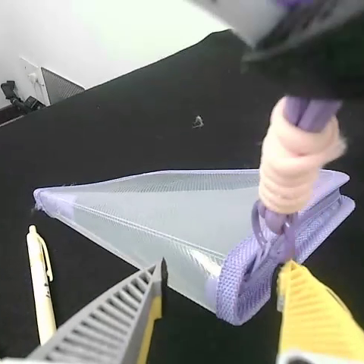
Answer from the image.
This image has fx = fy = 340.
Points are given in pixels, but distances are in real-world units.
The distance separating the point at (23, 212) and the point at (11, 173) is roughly 56 mm.
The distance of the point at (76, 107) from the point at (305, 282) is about 385 mm.
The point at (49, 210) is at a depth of 309 mm.
